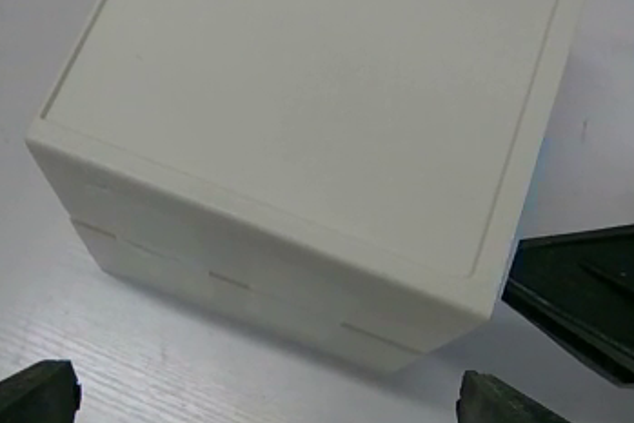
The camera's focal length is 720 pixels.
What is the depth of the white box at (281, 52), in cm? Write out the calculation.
True size ≈ 16.3 cm
Endpoints: (102, 1), (542, 128)
Apparent size = √((542 − 102)² + (128 − 1)²) = 458 px
Distance = focal length × true size ÷ apparent size = 720 × 16.3 ÷ 458 = 25.6 cm
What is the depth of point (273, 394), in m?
0.386
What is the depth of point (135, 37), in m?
0.249
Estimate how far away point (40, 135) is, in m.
0.237
